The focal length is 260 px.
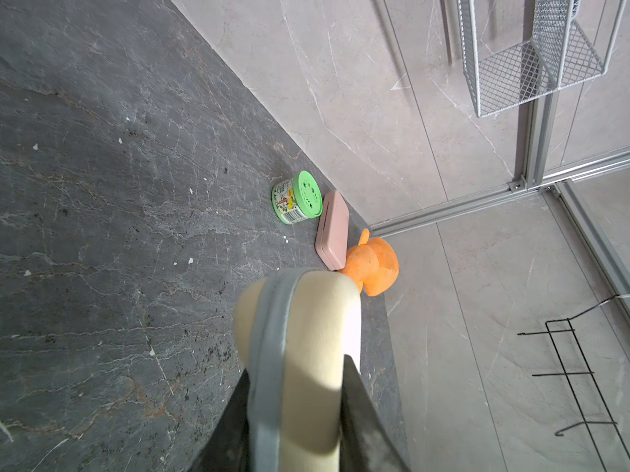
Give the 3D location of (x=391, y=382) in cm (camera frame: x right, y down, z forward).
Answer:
(18.0, 32.3, 65.0)

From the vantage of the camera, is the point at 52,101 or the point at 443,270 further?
the point at 443,270

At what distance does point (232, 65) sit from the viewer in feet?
1.302

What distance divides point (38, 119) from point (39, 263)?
9.5 cm

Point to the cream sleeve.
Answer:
[315, 347]

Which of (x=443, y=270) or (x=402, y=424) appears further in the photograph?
(x=443, y=270)

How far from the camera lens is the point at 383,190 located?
0.724 metres

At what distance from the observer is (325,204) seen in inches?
21.25

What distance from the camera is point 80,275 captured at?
17.1 cm

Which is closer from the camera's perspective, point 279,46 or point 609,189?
point 279,46

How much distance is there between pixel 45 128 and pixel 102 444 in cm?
20.1

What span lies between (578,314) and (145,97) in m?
0.861

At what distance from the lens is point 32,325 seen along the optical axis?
0.146 m

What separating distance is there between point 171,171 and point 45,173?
0.321ft

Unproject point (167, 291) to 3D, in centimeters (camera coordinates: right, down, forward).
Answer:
(-12.7, 4.5, 22.2)

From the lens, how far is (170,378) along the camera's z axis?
0.207 m

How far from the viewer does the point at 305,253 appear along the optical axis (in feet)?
1.458

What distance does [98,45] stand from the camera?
0.217 metres
